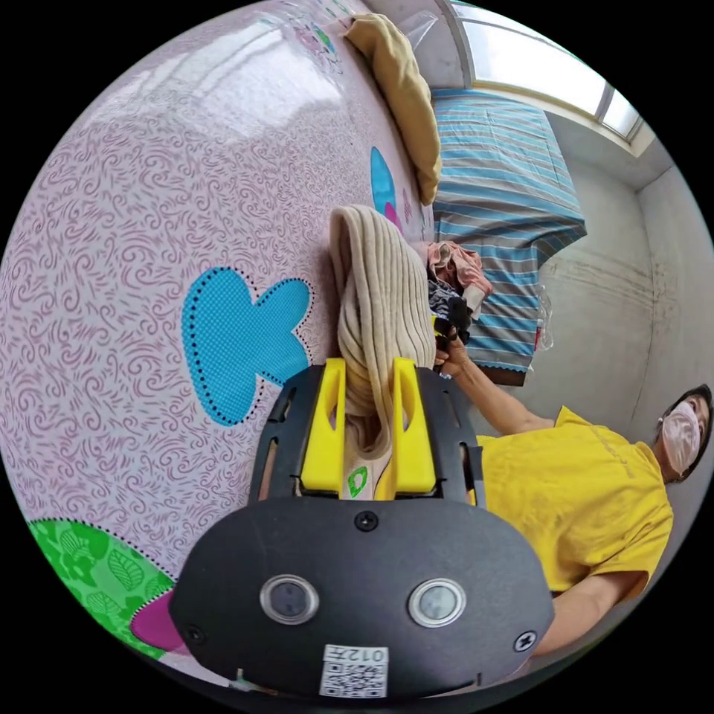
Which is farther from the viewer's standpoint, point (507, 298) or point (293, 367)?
point (507, 298)

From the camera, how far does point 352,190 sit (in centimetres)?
19.8

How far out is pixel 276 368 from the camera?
0.444 feet

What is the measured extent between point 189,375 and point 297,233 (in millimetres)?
120

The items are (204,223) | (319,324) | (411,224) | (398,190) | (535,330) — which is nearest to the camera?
(204,223)

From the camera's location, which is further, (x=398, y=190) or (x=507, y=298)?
(x=507, y=298)

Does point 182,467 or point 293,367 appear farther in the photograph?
point 293,367

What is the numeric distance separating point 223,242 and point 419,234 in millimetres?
793

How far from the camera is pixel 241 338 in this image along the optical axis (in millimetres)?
107

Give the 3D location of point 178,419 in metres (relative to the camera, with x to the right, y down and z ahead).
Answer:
(-0.083, 0.026, 0.074)

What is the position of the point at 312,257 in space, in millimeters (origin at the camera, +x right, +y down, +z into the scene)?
(-37, -85, 157)

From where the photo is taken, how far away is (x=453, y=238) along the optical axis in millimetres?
1209

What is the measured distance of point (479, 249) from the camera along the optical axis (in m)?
1.173

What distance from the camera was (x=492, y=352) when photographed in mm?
1294

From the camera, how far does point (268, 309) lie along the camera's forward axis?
0.122 metres

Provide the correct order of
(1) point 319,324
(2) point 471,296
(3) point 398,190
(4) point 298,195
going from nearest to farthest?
(4) point 298,195 < (1) point 319,324 < (3) point 398,190 < (2) point 471,296

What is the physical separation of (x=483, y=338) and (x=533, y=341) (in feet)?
1.263

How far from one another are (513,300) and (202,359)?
5.291 ft

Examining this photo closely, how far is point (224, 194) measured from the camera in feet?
0.246

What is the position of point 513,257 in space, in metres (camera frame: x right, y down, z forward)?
(1.046, -0.704, 1.074)

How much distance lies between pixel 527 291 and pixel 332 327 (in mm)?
1549

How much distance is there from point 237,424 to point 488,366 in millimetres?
1579

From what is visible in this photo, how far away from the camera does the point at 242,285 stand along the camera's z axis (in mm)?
102
